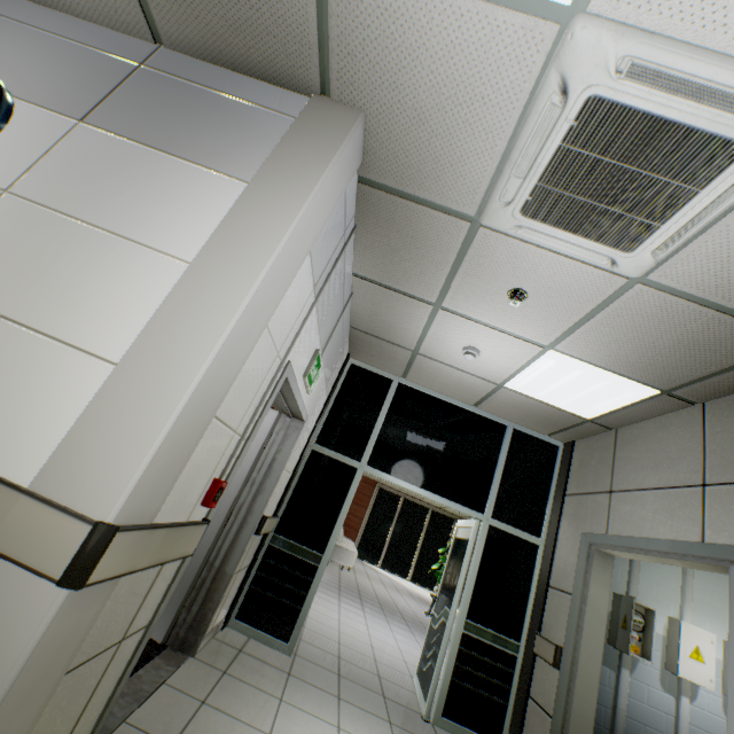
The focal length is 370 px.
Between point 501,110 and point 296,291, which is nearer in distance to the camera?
point 501,110

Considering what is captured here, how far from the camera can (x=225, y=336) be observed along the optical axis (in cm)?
141

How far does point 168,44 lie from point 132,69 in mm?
247

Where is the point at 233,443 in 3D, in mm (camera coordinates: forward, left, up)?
(2018, 735, -419)

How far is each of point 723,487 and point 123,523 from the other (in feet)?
11.6

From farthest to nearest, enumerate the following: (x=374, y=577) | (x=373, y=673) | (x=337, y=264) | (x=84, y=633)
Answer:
(x=374, y=577)
(x=373, y=673)
(x=337, y=264)
(x=84, y=633)

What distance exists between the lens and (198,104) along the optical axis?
1.89 meters

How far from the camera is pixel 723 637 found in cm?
396

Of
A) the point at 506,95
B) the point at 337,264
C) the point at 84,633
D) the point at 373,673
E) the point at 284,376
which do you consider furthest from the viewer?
the point at 373,673

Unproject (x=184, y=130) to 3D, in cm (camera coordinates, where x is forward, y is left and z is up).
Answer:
(182, 91, 118)

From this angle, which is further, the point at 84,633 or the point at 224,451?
the point at 224,451

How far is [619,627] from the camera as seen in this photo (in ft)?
12.3

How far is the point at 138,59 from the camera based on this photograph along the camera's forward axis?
1991mm

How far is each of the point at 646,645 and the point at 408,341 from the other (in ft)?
13.2

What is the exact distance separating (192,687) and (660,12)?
4335mm

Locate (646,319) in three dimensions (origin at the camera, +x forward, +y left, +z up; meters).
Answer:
(2.42, -1.84, 0.31)

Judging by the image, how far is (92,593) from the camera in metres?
1.21

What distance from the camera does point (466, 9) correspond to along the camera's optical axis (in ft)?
4.65

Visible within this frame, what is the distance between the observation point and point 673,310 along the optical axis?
2.28 m

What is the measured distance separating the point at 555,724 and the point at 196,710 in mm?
2901

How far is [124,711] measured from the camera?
2125 millimetres

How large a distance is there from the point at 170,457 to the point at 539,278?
2375mm

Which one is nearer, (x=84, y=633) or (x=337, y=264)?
(x=84, y=633)
